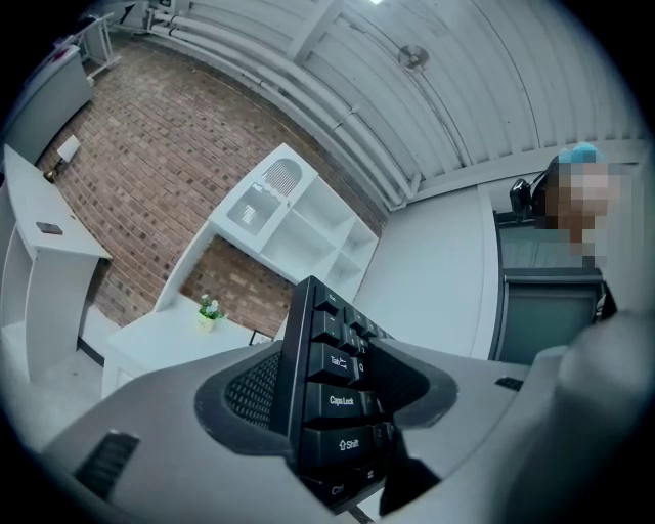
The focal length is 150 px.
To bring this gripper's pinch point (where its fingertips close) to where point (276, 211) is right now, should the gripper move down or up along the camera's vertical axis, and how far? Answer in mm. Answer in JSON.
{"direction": "up", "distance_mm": 334}

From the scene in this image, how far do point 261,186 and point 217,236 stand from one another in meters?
0.46

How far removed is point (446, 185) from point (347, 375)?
180.5 centimetres

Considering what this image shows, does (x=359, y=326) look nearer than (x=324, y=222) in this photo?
Yes

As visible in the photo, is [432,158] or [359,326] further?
[432,158]

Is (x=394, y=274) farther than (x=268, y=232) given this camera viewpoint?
Yes

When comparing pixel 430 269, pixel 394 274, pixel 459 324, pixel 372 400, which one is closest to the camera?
pixel 372 400

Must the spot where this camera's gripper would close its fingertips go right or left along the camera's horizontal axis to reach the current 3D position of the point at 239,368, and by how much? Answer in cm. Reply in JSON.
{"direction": "left", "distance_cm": 5.1}

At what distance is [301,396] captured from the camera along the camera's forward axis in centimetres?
6.5

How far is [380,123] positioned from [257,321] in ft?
6.75

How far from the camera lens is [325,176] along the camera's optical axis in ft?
4.43

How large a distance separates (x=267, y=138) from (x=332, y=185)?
0.71 metres

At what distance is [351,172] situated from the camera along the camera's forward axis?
150.5 cm

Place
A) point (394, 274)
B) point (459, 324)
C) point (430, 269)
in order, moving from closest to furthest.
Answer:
1. point (459, 324)
2. point (430, 269)
3. point (394, 274)

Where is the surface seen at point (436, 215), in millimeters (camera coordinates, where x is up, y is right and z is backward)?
(456, 1036, -1270)

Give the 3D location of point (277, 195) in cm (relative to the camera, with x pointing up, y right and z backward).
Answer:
(37.0, -27.7, -79.1)

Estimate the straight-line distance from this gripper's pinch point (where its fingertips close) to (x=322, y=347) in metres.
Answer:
0.02

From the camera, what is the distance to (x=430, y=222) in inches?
50.63

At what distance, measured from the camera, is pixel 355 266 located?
3.730 feet

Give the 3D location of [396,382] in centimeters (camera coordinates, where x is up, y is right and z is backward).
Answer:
(-7.1, 4.0, -7.4)

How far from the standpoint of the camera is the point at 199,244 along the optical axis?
65.0 centimetres

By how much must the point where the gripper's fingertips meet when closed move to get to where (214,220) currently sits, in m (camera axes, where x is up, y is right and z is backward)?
(0.255, -0.547, -0.514)

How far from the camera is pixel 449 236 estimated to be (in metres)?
1.06

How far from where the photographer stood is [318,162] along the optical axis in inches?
51.76

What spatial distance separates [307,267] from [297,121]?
1.43 meters

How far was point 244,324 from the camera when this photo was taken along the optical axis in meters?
0.96

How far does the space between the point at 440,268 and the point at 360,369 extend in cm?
121.9
